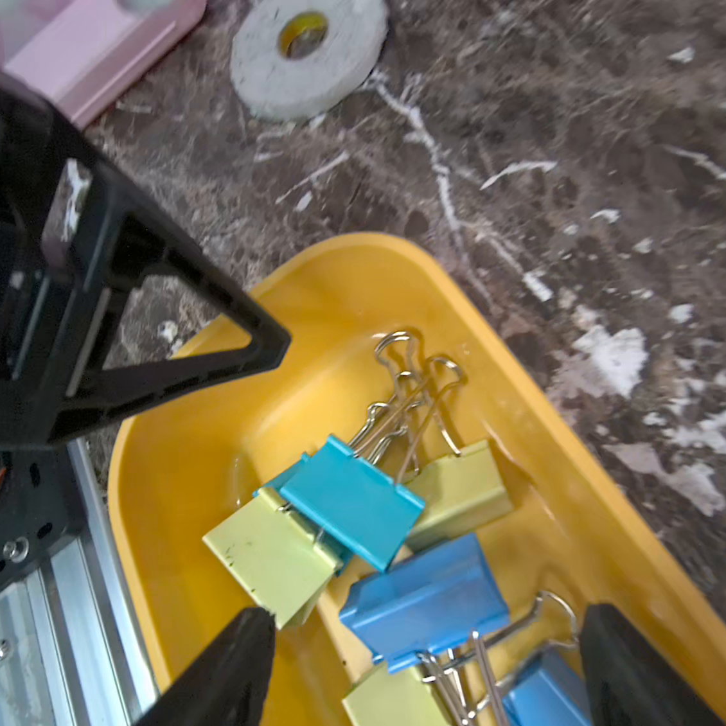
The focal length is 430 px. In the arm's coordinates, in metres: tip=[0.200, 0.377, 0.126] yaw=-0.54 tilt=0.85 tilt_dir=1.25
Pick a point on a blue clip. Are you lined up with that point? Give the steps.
Blue clip: pixel (423, 602)
Where the gripper would land if lowered straight down: (464, 606)
Error right in the picture ≈ -0.014 m
Error up in the picture ≈ 0.001 m
Picture right, in the arm's axes = (cos(yaw), sin(yaw)) = (cos(-0.54), sin(-0.54)) = (0.858, -0.514)
Picture up, in the arm's axes = (-sin(yaw), cos(yaw)) = (0.514, 0.858)
Move = error right × picture right + error up × picture up = -0.014 × (0.858, -0.514) + 0.001 × (0.514, 0.858) = (-0.011, 0.008) m
Goal = tip + move = (0.200, 0.377) + (-0.011, 0.008) = (0.189, 0.385) m
Distance to move = √((-0.011)² + 0.008²) = 0.014 m
Lined up (within 0.02 m)? 0.014 < 0.02, so yes
